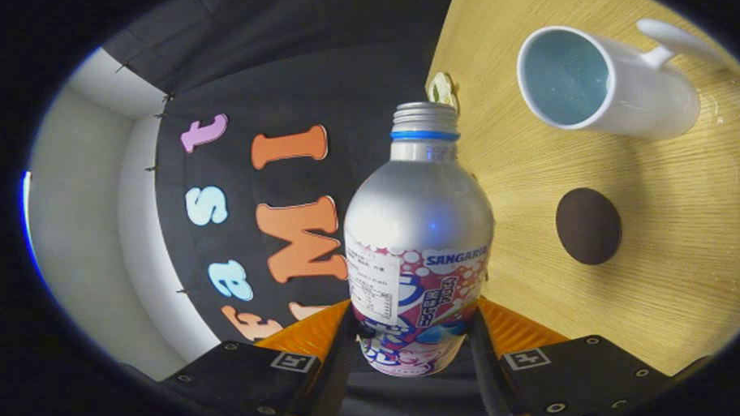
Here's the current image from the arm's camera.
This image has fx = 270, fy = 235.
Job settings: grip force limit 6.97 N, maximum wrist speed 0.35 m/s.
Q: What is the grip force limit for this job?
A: The grip force limit is 6.97 N.
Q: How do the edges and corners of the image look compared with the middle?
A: The corners are black and the view curves near the edges, as with a fisheye lens, while the middle is well lit.
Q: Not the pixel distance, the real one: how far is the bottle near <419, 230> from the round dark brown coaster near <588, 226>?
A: 6.9 inches.
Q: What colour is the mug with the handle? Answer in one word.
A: White
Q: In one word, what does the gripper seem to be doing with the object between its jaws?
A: Holding
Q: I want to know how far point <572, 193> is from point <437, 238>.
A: 6.9 inches.
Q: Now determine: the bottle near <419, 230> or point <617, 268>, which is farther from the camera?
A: Point <617, 268>.
